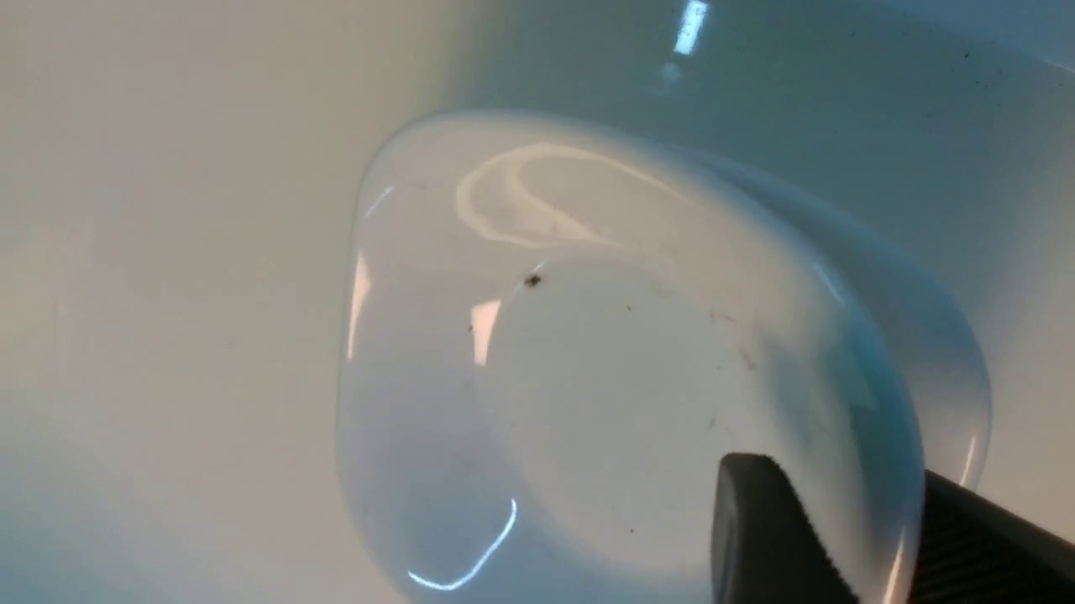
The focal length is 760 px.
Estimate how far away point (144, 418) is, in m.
0.253
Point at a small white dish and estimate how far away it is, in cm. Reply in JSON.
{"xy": [610, 334], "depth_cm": 18.6}
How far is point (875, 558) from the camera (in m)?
0.106
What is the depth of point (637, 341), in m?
0.183
